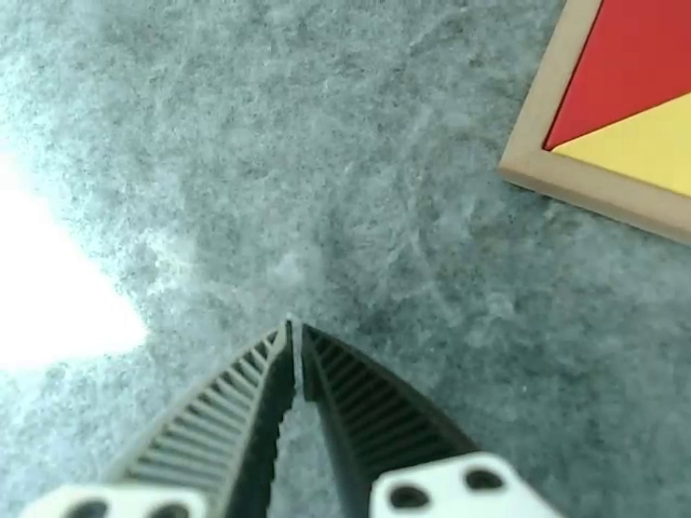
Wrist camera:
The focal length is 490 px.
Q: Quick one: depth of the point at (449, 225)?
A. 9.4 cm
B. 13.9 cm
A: B.
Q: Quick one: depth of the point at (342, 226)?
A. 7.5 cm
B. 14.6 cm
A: B.
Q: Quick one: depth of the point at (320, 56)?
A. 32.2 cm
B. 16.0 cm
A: B.
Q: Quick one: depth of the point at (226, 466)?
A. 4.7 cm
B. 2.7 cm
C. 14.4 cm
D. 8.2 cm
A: D.
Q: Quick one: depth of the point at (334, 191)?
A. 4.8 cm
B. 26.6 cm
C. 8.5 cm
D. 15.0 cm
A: D.
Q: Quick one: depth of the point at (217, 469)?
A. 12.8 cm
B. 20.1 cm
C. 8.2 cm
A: C.
